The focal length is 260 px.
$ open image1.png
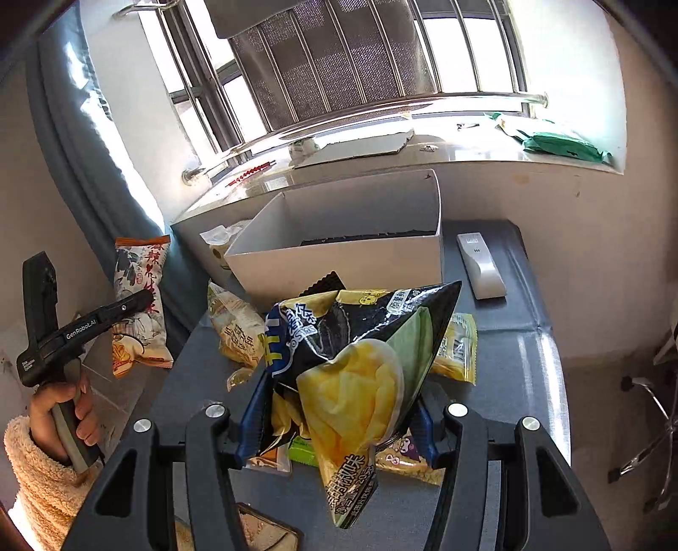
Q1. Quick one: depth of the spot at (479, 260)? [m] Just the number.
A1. 0.323

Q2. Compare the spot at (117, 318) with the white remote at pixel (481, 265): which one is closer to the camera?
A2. spot at (117, 318)

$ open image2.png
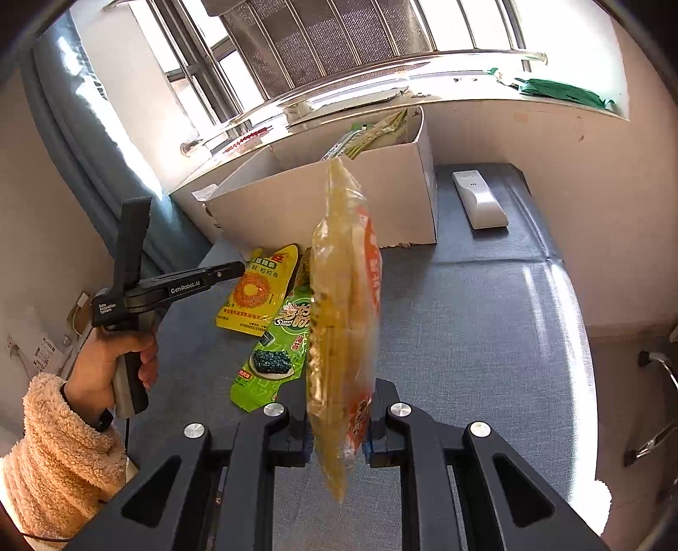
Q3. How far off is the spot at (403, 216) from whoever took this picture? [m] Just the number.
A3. 0.260

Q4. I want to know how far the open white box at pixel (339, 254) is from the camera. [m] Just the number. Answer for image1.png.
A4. 0.288

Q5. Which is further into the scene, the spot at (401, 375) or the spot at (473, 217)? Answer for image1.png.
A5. spot at (473, 217)

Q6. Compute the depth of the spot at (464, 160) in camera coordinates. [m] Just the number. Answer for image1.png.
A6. 0.370

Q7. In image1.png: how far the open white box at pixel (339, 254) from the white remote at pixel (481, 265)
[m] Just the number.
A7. 0.197

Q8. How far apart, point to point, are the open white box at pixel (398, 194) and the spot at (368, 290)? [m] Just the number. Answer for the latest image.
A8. 0.203

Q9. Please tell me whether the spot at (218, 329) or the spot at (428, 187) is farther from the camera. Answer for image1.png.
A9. spot at (428, 187)

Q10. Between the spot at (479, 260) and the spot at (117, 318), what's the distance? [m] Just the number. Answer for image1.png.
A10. 0.443

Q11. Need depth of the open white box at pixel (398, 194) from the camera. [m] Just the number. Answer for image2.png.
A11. 0.240

